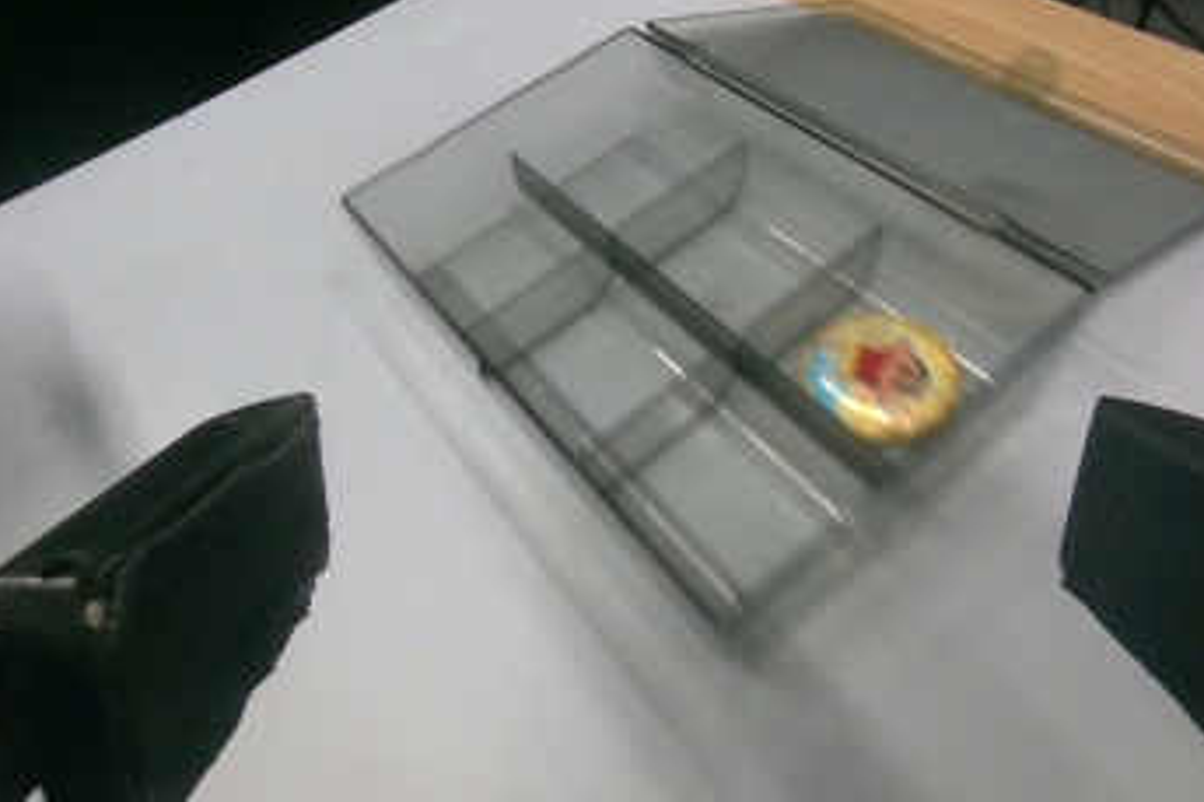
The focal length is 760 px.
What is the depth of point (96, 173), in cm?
35.6
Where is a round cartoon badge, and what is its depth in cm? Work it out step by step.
Position in the image: (880, 372)
Edges: (833, 322), (936, 426)
Apparent size = √((936 - 833)² + (426 - 322)²) = 146 px
Real size ≈ 4.3 cm
Depth = focal length × real size / apparent size = 760 × 4.3 / 146 = 22.4 cm
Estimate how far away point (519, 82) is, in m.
0.347
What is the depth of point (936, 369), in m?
0.220
